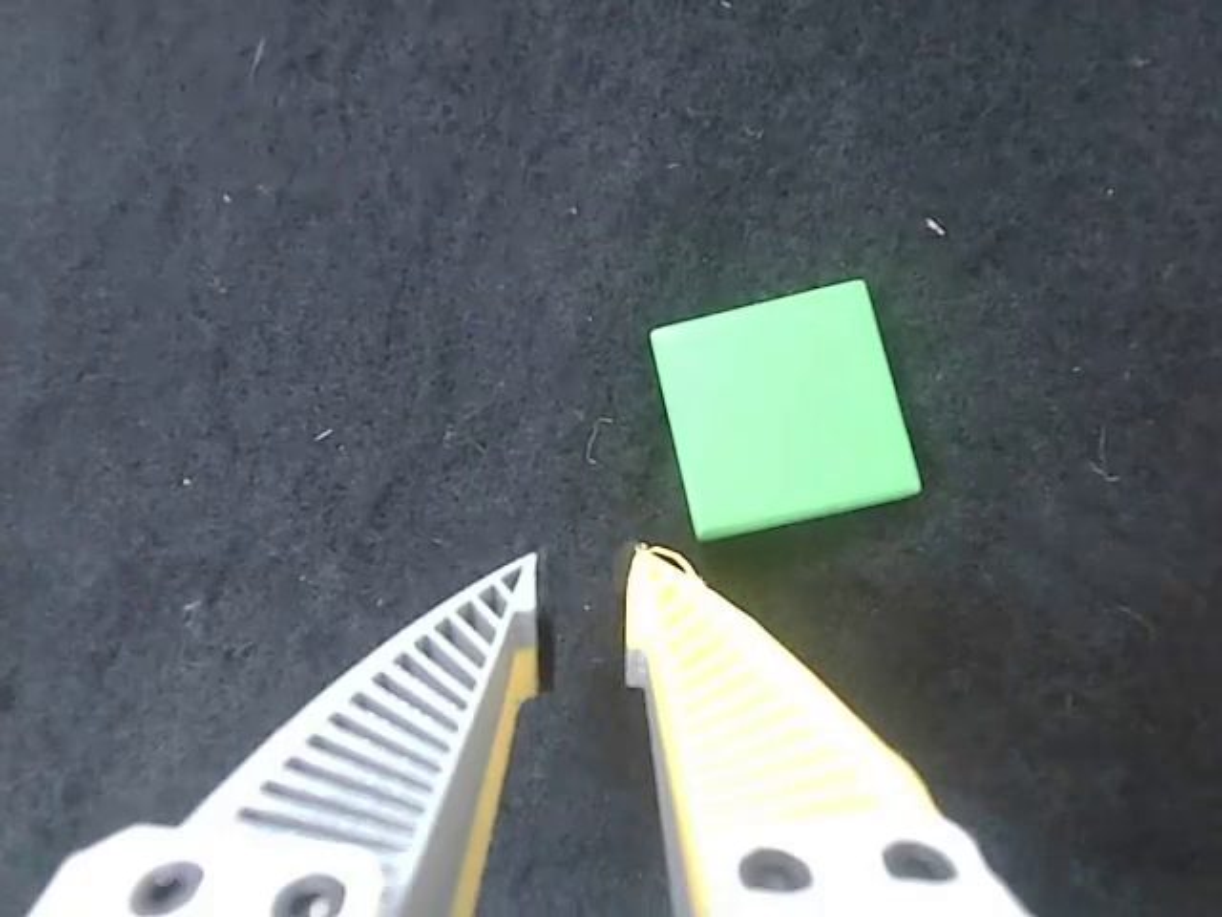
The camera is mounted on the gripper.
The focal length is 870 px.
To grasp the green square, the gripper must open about three centimetres.
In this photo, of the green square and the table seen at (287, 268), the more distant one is the table.
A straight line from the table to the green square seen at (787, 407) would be ten centimetres long.
